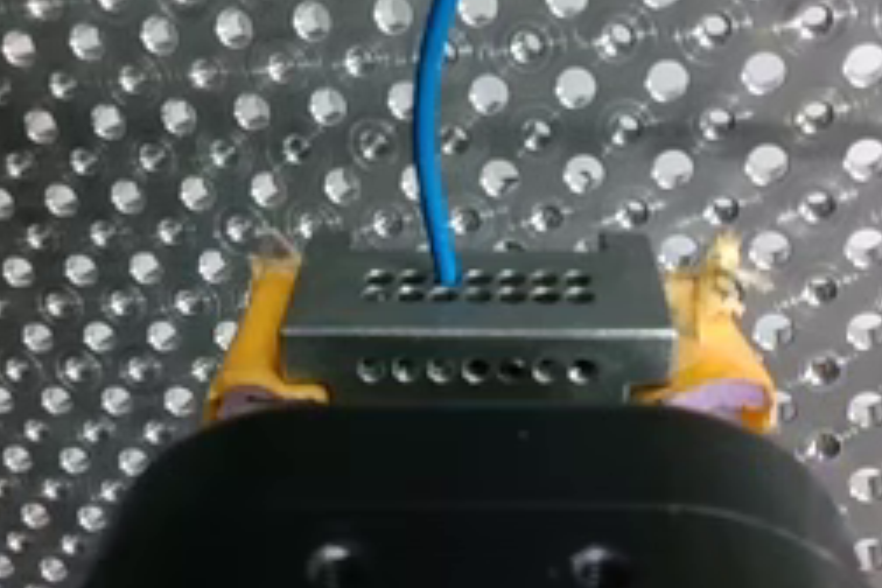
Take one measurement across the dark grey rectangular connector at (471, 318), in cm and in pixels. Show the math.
Actual size ≈ 4.3 cm
Edges: (288, 318), (670, 318)
Apparent size = 670 − 288 = 382 px
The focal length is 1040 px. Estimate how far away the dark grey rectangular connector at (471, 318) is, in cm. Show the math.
Depth = focal length × actual size ÷ apparent size = 1040 × 4.3 ÷ 382 = 11.7 cm
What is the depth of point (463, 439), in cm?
8.4
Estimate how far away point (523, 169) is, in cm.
24.3
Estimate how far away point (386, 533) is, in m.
0.075
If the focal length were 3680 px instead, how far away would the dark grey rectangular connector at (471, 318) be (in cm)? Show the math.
Depth = focal length × actual size ÷ apparent size = 3680 × 4.3 ÷ 382 = 41.4 cm
